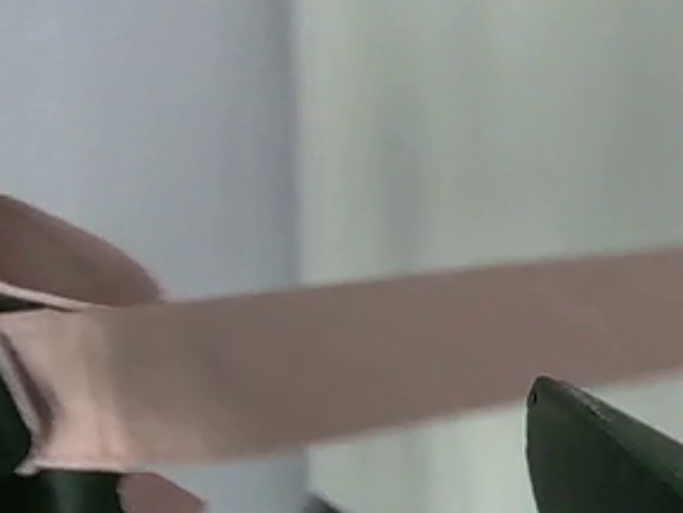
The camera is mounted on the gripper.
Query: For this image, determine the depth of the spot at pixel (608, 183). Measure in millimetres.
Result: 424 mm
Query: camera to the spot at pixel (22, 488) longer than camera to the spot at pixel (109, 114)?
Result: no
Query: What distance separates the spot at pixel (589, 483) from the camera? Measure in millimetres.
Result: 126 mm
